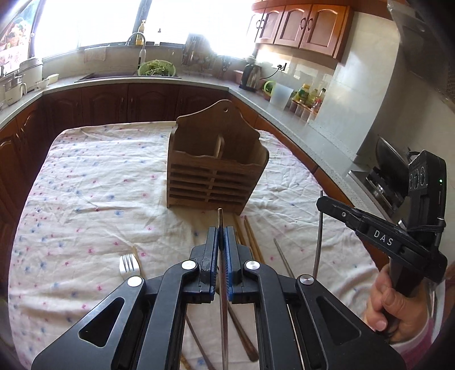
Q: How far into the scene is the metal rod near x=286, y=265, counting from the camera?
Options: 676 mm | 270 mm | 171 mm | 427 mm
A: 270 mm
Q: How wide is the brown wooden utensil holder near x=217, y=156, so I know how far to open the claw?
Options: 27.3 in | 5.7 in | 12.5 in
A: 5.7 in
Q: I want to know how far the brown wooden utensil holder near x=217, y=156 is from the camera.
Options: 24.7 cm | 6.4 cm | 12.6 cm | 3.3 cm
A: 24.7 cm
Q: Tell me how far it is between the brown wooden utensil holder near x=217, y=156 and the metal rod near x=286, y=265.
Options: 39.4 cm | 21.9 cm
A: 21.9 cm
